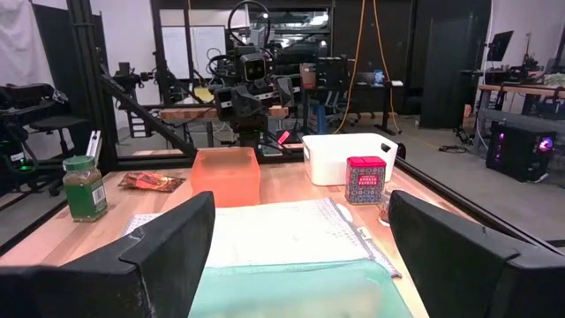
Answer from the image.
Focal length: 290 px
(1) The green-topped jar, length end to end?
A. 11 centimetres
B. 8 centimetres
C. 16 centimetres
Solution: A. 11 centimetres
(2) What's the camera depth reading for the green-topped jar?
A. 27 centimetres
B. 47 centimetres
Solution: B. 47 centimetres
